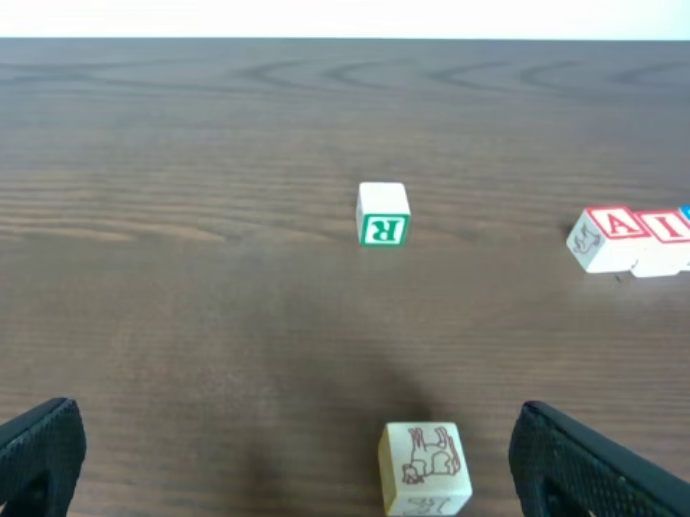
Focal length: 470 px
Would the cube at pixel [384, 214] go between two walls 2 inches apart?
yep
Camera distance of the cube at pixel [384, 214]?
11.6 inches
